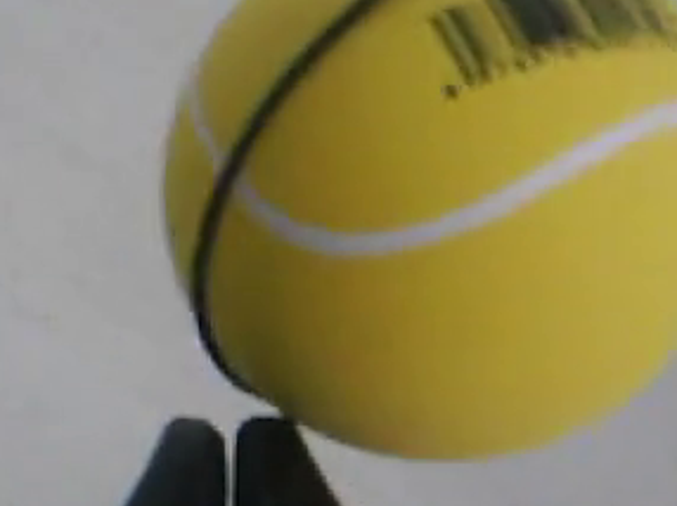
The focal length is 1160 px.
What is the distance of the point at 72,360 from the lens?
321mm

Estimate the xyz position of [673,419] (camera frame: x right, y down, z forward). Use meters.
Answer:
(0.092, 0.046, 0.337)

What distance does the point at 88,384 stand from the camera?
31.6 centimetres

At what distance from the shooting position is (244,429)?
0.113m

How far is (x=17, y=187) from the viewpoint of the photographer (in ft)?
1.192

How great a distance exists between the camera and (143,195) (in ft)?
1.212

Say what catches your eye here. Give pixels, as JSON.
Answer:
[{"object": "ball", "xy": [465, 213]}]

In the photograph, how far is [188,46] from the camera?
42.7 centimetres

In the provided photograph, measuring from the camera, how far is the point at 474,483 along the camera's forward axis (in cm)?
31.3

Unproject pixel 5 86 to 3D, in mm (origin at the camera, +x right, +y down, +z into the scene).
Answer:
(-116, -58, 396)

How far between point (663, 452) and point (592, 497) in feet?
0.090

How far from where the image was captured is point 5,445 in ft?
0.981

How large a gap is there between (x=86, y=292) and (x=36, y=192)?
0.046 metres
